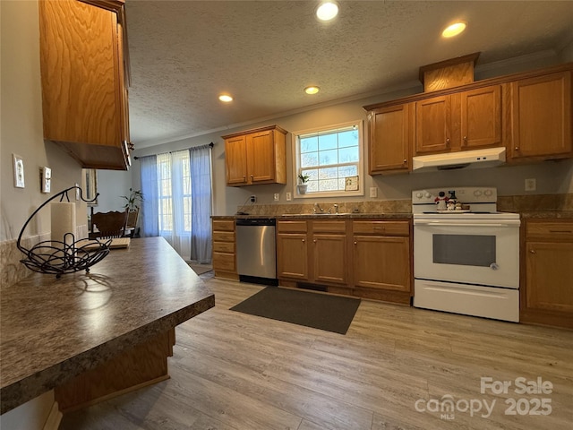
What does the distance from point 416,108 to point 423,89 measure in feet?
0.97

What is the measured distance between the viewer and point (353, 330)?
6.52 ft

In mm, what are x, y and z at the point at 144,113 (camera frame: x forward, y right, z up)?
(3475, -2026, 1451)

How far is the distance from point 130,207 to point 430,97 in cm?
544

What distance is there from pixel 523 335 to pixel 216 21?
330 centimetres

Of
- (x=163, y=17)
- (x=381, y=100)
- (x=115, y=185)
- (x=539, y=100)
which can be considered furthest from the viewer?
(x=115, y=185)

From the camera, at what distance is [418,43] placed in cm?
210

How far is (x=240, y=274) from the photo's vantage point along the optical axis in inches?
133

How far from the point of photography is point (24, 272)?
778mm

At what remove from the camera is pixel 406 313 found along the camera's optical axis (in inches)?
89.0

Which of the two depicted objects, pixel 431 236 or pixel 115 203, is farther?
pixel 115 203

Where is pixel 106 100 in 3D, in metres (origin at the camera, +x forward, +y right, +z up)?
(1.08, -0.80, 0.50)

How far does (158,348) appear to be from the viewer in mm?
1437

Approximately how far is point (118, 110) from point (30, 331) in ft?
3.29

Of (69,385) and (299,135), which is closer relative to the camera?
(69,385)

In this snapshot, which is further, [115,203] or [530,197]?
[115,203]

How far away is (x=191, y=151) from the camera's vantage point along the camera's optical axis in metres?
4.38

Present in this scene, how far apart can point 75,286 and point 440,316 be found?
257 centimetres

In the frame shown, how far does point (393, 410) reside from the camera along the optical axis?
47.3 inches

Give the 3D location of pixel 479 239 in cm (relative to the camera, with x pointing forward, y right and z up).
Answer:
(212, 168, -21)

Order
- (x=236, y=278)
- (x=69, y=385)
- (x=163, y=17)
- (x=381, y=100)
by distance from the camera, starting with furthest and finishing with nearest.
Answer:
(x=236, y=278) → (x=381, y=100) → (x=163, y=17) → (x=69, y=385)

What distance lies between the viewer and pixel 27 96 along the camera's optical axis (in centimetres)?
88

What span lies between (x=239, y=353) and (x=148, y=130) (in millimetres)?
4079
